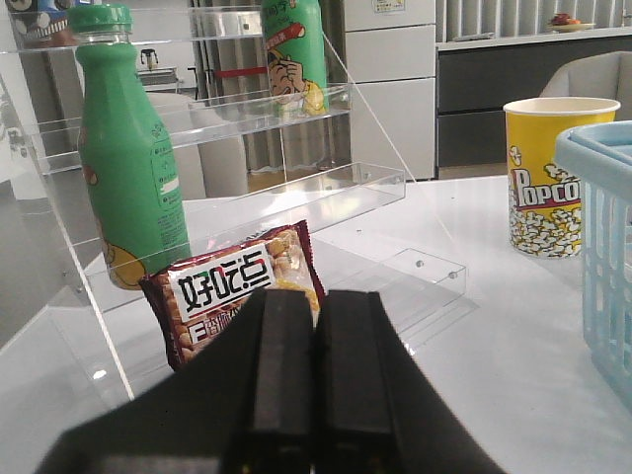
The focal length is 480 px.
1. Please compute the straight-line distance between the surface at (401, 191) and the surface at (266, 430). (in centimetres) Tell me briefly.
Best guess: 47.5 cm.
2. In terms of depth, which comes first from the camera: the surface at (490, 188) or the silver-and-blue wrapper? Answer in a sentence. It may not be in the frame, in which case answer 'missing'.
missing
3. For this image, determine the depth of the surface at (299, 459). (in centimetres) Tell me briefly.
Roughly 7.2 cm from the viewpoint.
